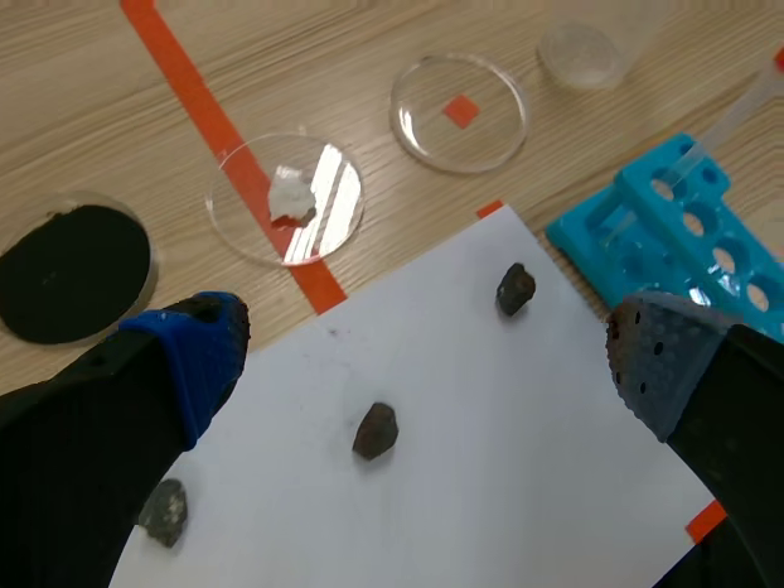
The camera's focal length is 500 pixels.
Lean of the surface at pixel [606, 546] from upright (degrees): 90
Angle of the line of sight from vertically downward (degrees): 21
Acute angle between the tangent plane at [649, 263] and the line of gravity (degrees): 84
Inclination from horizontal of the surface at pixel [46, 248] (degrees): 2
